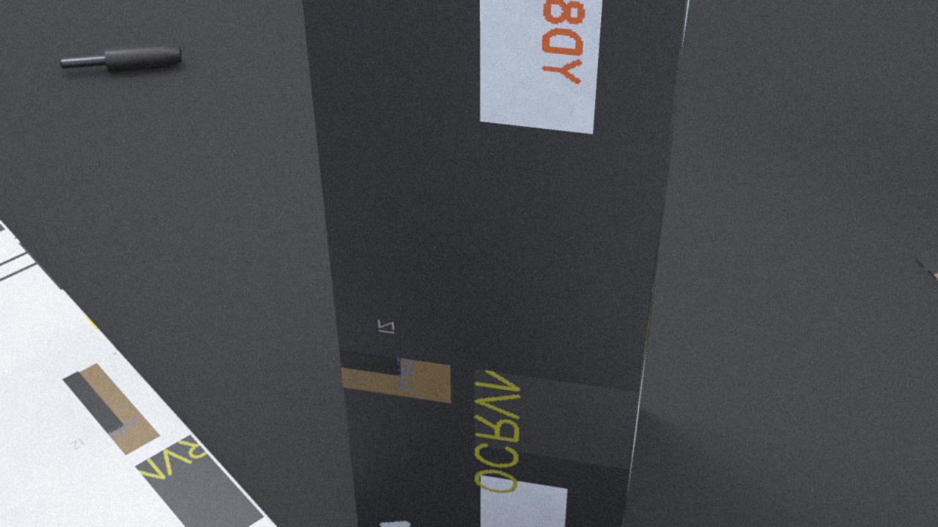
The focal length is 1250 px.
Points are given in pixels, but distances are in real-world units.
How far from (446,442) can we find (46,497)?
0.111 meters

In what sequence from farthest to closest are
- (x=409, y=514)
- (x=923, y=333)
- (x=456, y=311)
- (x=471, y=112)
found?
(x=923, y=333), (x=409, y=514), (x=456, y=311), (x=471, y=112)

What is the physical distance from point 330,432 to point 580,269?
133 millimetres

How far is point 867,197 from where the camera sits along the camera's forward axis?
0.432m

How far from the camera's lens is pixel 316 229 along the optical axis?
421 millimetres

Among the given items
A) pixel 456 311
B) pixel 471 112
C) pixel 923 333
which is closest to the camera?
pixel 471 112

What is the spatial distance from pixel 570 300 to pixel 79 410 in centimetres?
16.2

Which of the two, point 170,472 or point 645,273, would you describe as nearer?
point 645,273

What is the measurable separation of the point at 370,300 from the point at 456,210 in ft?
0.108

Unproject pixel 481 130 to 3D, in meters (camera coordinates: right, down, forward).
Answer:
(0.002, -0.024, 0.228)

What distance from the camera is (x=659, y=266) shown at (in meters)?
0.406

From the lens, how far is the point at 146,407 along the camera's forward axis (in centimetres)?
34.5

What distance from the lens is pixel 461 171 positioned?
235mm

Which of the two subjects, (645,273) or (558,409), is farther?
(558,409)

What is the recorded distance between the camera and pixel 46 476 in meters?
0.327

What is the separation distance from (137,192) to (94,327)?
0.261 ft

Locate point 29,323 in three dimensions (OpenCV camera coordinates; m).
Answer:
(-0.130, 0.018, 0.371)

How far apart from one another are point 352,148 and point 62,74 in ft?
0.979

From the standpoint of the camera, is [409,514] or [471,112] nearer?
[471,112]

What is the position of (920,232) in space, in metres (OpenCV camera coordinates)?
(0.151, -0.010, 0.418)

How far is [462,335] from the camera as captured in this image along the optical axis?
26.3 centimetres

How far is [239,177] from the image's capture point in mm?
443

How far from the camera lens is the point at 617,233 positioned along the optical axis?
0.777ft
